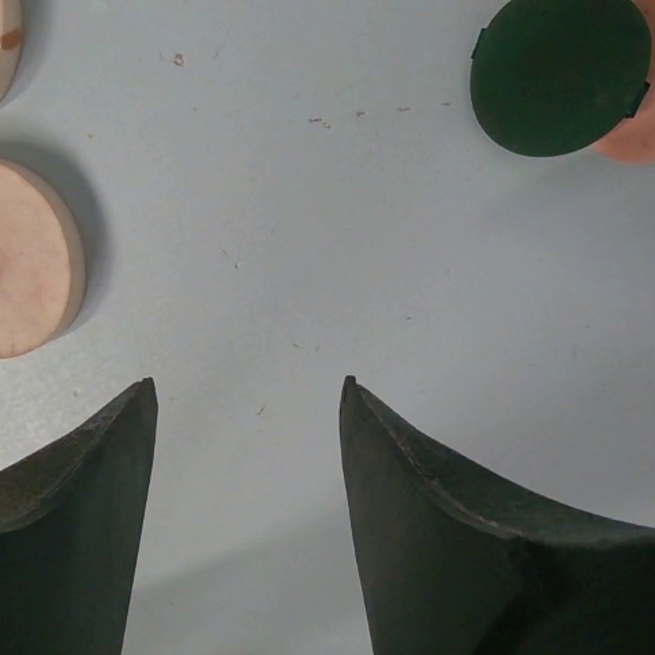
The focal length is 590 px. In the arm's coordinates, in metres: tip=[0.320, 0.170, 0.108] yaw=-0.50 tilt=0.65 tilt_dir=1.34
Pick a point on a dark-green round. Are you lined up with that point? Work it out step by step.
Dark-green round: pixel (562, 48)
Spot straight below the gripper: (294, 308)
Offset right in the image: about 0.084 m
Offset up in the image: about 0.092 m
Image right, in the arm's axes = (cos(yaw), sin(yaw)) = (cos(-0.50), sin(-0.50)) = (0.878, -0.479)
Image up, in the arm's axes = (-sin(yaw), cos(yaw)) = (0.479, 0.878)
Move = offset right * image right + offset up * image up = 0.084 * (0.878, -0.479) + 0.092 * (0.479, 0.878) = (0.118, 0.041) m
Goal = tip + move = (0.320, 0.170) + (0.118, 0.041) = (0.438, 0.211) m
Length of the move = sqrt(0.118^2 + 0.041^2) = 0.125 m
Lined up (within 0.02 m)? 0.125 >= 0.02, so no
